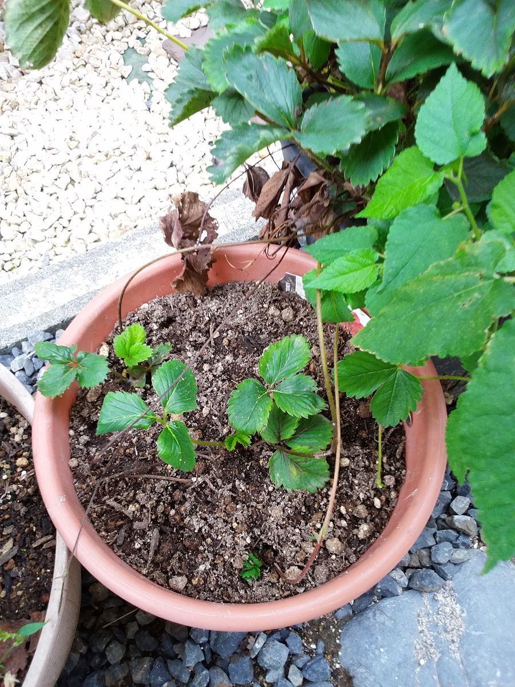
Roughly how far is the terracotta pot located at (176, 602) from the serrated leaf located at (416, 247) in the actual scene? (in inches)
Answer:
11.3 inches.
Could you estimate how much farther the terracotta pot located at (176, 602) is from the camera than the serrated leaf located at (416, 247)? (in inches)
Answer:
3.6 inches.
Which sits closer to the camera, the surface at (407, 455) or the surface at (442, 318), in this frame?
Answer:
The surface at (442, 318).
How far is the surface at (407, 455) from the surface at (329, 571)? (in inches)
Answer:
4.4 inches.
